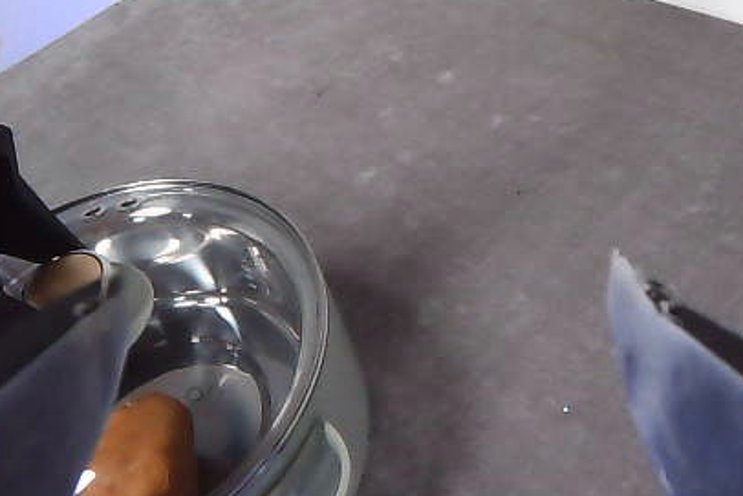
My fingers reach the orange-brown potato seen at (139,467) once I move 11.8cm left, 23.7cm down and 21.6cm forward.
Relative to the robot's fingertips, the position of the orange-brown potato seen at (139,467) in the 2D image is lower.
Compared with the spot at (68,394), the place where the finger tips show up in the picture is higher.
